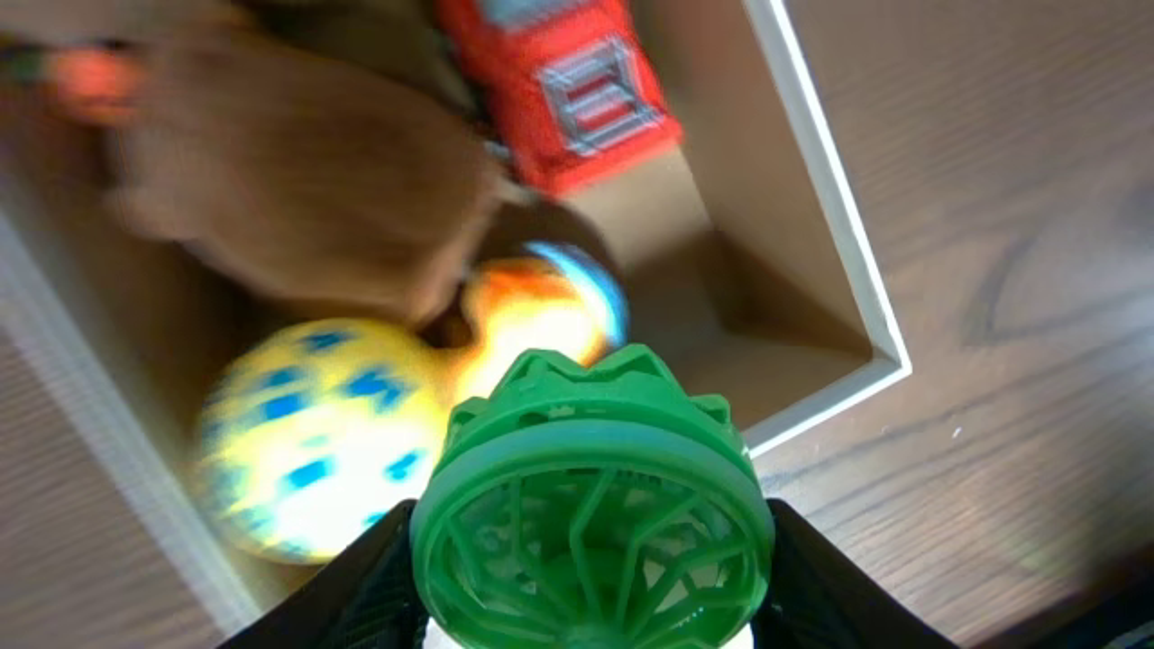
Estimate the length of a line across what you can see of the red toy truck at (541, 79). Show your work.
Real size ≈ 5.2 cm
Edges: (488, 103), (635, 39)
Apparent size = √((635 - 488)² + (103 - 39)²) = 160 px
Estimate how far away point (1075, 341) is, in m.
0.29
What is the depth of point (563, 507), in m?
0.08
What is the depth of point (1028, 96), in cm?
26.5
